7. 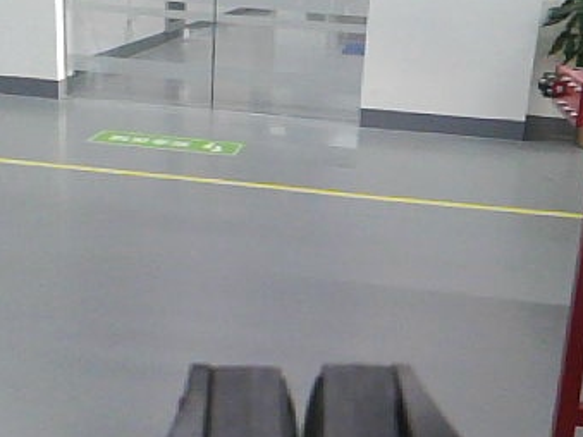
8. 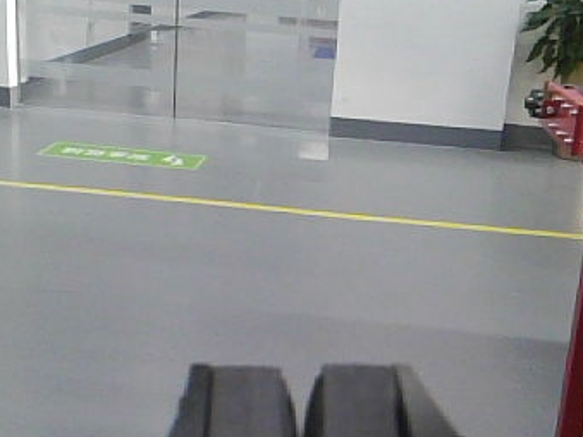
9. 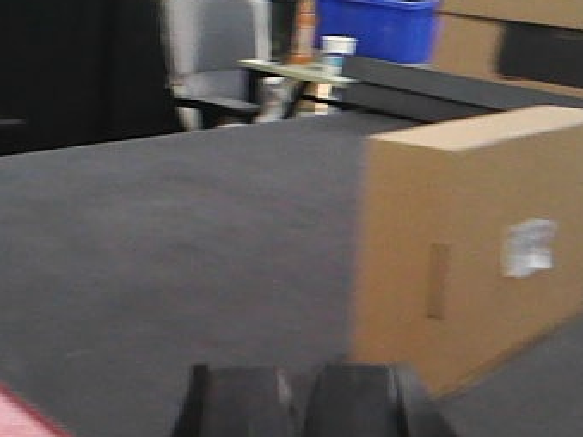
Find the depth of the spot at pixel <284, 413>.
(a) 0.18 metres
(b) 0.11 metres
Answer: (b) 0.11 metres
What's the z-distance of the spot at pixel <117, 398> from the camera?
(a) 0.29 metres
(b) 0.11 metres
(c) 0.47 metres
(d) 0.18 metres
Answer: (c) 0.47 metres
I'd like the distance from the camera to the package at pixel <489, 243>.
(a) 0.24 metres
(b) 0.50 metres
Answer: (b) 0.50 metres
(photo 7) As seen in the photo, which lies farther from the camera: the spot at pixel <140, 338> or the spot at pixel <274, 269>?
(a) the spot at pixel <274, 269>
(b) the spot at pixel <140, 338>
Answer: (a) the spot at pixel <274, 269>
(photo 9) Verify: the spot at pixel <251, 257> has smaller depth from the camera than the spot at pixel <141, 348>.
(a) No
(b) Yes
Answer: (a) No
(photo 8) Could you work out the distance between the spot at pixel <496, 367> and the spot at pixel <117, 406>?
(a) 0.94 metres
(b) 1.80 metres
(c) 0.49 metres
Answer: (a) 0.94 metres
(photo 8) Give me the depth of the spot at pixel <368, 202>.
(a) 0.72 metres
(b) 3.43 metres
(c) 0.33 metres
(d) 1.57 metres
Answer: (b) 3.43 metres
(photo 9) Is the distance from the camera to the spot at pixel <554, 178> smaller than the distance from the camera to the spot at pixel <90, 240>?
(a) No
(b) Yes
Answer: (b) Yes
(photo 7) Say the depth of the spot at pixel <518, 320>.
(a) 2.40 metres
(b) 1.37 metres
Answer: (a) 2.40 metres
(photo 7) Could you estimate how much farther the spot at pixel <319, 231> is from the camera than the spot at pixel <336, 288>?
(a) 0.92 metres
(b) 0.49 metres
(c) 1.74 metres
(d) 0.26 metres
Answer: (b) 0.49 metres
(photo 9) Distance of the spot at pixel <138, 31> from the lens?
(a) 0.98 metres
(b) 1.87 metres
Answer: (b) 1.87 metres
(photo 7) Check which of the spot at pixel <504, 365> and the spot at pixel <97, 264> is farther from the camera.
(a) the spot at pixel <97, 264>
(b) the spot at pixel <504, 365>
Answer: (a) the spot at pixel <97, 264>
